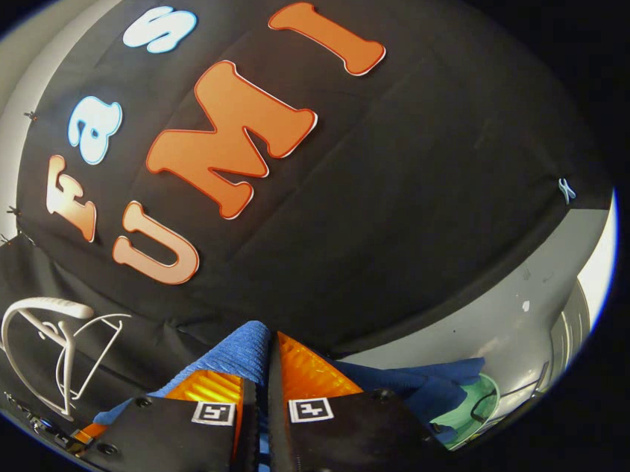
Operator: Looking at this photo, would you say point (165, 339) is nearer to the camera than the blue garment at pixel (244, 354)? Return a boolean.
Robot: False
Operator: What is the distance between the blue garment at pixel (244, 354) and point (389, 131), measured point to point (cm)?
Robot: 63.9 cm
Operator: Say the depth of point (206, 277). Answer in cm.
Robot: 71.5 cm
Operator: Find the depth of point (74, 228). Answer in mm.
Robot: 537 mm
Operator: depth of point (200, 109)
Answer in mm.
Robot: 460 mm
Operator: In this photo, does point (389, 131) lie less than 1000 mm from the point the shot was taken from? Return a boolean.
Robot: True
